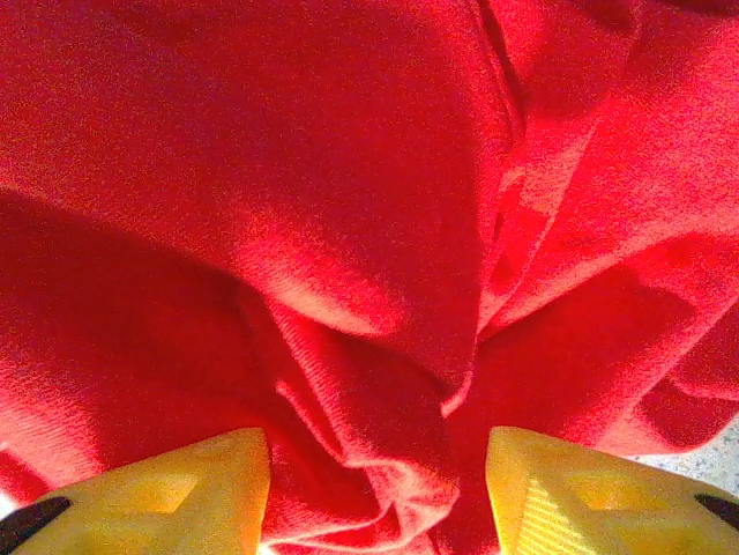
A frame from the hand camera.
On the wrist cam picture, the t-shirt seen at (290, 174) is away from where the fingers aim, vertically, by 5.4cm up.
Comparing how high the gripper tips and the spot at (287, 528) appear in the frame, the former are higher.
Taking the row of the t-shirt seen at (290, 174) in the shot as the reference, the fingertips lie below it.
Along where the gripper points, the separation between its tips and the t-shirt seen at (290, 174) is 1.3cm.
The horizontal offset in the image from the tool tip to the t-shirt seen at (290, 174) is 1.6cm to the left.
